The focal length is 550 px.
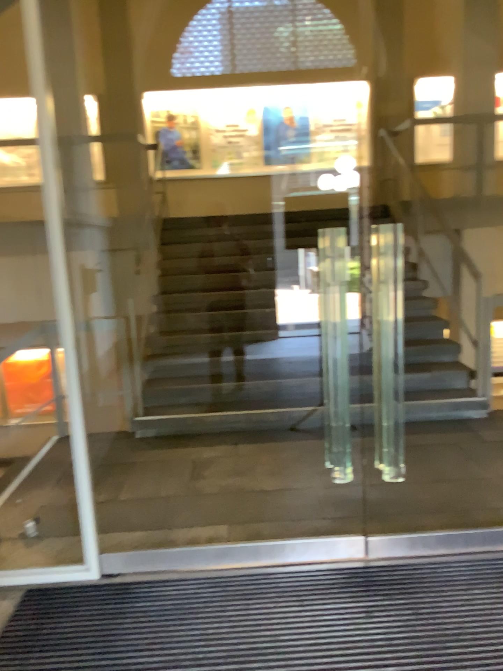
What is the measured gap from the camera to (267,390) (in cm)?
464

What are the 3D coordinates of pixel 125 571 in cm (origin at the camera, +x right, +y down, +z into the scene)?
(-57, 110, 250)

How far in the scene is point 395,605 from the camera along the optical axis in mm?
2271

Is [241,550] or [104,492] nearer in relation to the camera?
[241,550]

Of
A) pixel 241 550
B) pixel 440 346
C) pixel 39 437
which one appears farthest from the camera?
pixel 440 346

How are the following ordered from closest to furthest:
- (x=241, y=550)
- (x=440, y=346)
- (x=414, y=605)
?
(x=414, y=605) → (x=241, y=550) → (x=440, y=346)

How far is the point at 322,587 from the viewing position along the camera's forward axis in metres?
2.41

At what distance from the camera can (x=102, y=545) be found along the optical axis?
2670mm

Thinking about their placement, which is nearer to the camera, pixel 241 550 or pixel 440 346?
pixel 241 550

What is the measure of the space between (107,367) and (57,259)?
7.31 ft

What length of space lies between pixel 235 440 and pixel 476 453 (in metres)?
1.70

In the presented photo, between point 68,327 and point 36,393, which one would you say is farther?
point 36,393

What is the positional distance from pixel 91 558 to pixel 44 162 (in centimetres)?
175

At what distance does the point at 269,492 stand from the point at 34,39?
260 centimetres

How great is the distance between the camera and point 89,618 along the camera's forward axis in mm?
2271

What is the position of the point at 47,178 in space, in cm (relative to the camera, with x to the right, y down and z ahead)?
(-84, -62, 226)

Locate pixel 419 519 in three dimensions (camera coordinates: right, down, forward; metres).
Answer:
(0.88, 0.99, 2.87)

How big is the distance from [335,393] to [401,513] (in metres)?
0.93

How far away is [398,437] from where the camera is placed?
4.04 m

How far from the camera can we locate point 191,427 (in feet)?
14.1

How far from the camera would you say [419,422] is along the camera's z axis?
14.1 feet

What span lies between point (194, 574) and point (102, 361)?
2280 millimetres

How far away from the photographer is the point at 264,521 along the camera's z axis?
2.92 m
